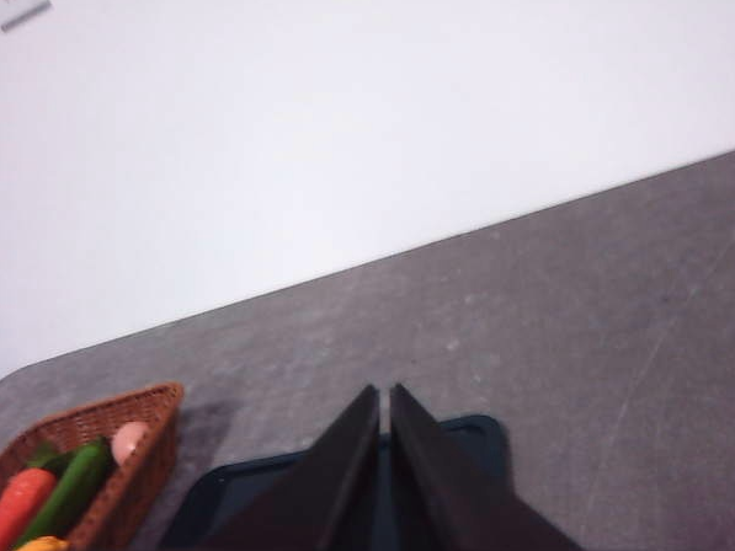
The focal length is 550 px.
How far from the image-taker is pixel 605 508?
31.8 cm

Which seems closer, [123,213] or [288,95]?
[288,95]

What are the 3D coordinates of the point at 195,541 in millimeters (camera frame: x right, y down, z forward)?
(-129, 200, 424)

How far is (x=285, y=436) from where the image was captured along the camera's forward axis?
1.666ft

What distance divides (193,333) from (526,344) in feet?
1.738

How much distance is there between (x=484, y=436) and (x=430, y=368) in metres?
0.120

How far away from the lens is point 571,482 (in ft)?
1.125

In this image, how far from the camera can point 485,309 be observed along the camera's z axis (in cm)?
57.0

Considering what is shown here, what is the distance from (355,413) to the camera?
0.341 ft

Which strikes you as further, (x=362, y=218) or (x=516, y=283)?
(x=362, y=218)

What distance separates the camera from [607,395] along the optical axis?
1.302 ft

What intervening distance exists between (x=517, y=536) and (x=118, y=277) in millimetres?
941

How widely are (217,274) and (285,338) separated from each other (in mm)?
239

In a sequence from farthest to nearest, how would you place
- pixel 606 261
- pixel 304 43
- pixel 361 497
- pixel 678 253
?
1. pixel 304 43
2. pixel 606 261
3. pixel 678 253
4. pixel 361 497

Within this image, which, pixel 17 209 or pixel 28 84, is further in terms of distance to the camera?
pixel 17 209

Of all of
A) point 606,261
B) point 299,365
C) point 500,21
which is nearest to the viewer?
point 606,261

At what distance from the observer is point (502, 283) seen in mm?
605

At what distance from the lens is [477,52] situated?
2.234 ft

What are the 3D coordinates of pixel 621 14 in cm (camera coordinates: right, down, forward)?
(29.5, -30.5, 63.7)

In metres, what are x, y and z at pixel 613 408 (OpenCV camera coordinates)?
(0.170, 0.092, 0.383)

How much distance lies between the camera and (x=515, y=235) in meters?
0.710

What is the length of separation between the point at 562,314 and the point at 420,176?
1.064 ft

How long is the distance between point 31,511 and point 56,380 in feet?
1.426
